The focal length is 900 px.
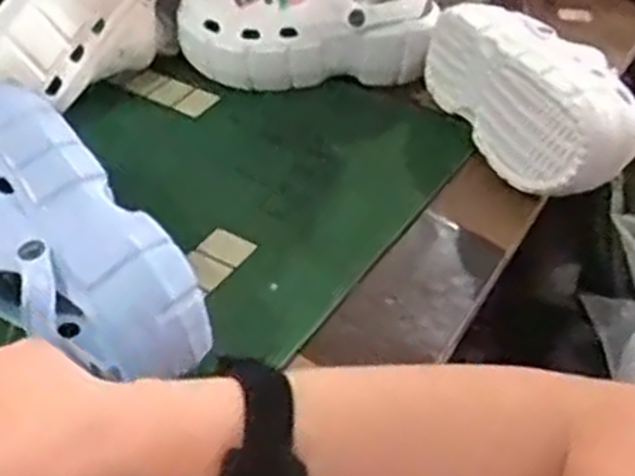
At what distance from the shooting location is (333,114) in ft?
2.83

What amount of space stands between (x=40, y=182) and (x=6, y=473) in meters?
0.26

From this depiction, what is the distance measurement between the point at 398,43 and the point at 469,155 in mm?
160

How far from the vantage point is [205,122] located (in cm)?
84.9

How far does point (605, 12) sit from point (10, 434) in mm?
871

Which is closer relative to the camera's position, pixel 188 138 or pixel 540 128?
pixel 540 128

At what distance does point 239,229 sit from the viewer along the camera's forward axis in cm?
77.9

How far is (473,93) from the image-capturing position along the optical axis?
0.82 m

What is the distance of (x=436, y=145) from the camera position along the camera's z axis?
32.84 inches

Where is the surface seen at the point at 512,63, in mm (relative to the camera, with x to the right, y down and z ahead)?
(164, -147, 754)

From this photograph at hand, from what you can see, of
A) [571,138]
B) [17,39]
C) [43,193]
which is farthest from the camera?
[17,39]

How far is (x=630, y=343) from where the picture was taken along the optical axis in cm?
93.7

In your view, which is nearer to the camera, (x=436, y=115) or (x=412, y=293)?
(x=412, y=293)

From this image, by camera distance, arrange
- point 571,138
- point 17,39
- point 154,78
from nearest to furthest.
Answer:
point 571,138 → point 17,39 → point 154,78

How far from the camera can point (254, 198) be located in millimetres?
791

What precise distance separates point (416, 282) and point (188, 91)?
31.4 cm

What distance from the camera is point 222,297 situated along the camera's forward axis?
0.74 m

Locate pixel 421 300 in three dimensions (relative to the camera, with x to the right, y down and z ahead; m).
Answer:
(0.080, 0.048, 0.692)

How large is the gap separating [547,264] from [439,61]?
455 mm

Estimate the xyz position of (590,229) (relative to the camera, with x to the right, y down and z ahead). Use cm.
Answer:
(36.3, -1.1, 118.3)

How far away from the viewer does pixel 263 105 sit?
2.880 ft

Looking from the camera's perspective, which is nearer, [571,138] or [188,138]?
[571,138]

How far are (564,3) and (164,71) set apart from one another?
19.12 inches
